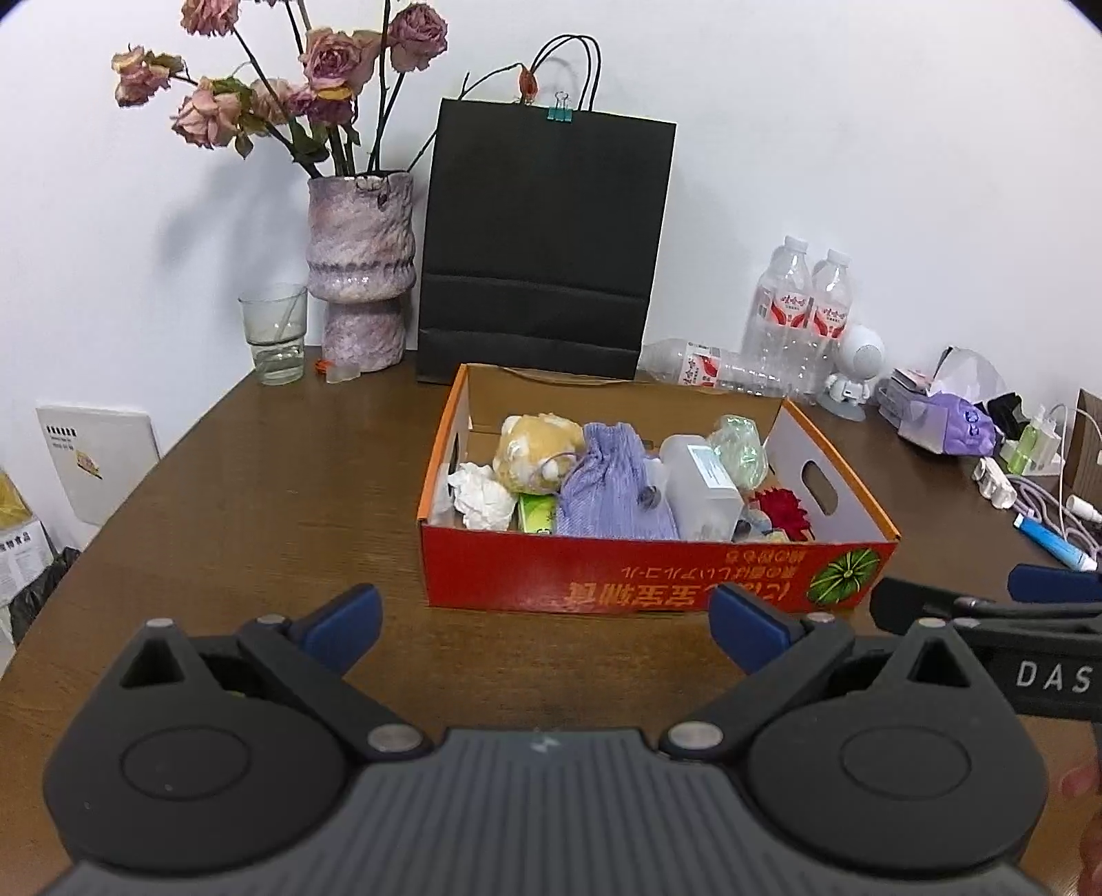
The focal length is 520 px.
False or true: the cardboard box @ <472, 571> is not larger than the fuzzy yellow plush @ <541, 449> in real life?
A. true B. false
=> B
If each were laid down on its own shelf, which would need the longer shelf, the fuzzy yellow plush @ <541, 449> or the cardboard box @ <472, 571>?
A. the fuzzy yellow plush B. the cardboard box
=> B
